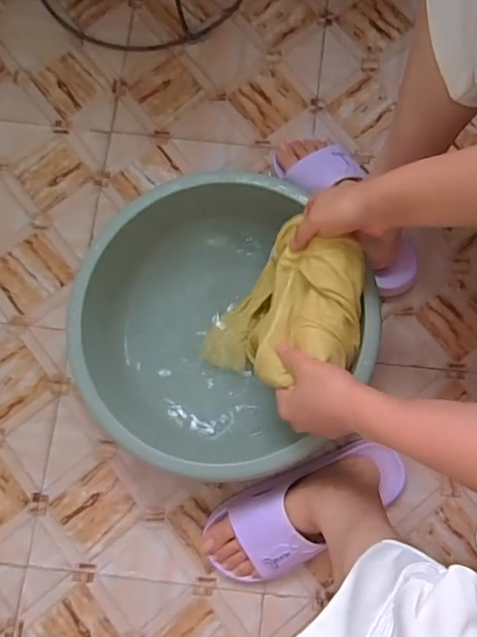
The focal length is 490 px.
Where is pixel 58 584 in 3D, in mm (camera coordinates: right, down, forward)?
(-216, 327, 633)

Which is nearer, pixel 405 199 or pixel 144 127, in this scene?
pixel 405 199

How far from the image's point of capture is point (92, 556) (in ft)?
2.077

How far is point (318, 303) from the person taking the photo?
50.0cm

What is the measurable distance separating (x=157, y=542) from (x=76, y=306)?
1.021 feet

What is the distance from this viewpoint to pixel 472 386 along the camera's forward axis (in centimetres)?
61.7

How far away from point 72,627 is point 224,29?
845 mm

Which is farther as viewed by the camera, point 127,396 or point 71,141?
point 71,141

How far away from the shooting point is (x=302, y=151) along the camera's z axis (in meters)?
0.674

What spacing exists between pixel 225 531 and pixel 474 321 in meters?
0.421

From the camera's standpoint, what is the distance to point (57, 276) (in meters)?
0.706

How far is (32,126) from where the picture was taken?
747mm

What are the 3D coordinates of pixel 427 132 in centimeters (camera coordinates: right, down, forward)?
(18.6, -18.1, 45.2)

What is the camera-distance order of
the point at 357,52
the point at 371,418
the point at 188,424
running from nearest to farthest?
1. the point at 371,418
2. the point at 188,424
3. the point at 357,52

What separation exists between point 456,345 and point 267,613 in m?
0.418

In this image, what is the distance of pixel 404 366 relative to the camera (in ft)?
2.073

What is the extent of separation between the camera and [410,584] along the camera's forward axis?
0.297 meters

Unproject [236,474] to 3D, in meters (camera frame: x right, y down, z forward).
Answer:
(0.001, 0.163, 0.514)

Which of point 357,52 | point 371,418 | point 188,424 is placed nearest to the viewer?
point 371,418

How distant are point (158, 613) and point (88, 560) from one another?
0.108 meters

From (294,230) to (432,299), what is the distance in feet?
0.807

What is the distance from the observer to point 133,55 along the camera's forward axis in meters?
0.751

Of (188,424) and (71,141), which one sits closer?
(188,424)
